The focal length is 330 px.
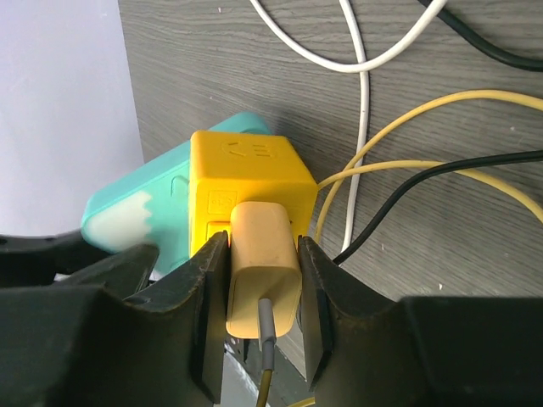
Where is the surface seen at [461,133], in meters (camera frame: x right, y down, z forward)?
(0.075, -0.028, 0.131)

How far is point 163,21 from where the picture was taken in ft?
1.119

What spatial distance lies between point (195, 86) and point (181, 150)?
137 mm

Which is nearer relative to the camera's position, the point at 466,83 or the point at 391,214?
the point at 466,83

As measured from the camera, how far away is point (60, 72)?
0.489m

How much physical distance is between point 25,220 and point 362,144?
598mm

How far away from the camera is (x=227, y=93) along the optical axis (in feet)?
0.892

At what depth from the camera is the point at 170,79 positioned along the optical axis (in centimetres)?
36.7

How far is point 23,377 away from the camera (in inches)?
1.18

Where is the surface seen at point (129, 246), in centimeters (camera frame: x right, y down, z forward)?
(-9.3, 2.8, 21.4)

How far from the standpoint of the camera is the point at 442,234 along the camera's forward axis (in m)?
0.149

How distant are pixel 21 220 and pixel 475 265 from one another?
645 millimetres

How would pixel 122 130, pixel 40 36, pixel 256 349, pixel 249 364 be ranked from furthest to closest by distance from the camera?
pixel 122 130 > pixel 40 36 > pixel 249 364 > pixel 256 349

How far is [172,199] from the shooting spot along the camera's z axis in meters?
0.204

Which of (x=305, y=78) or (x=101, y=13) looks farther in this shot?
(x=101, y=13)

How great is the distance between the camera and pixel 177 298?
0.248ft

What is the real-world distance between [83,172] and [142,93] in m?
0.205

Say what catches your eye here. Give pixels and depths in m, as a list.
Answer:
- yellow socket cube (246, 182): 0.149 m
- pale yellow plug (263, 280): 0.121 m
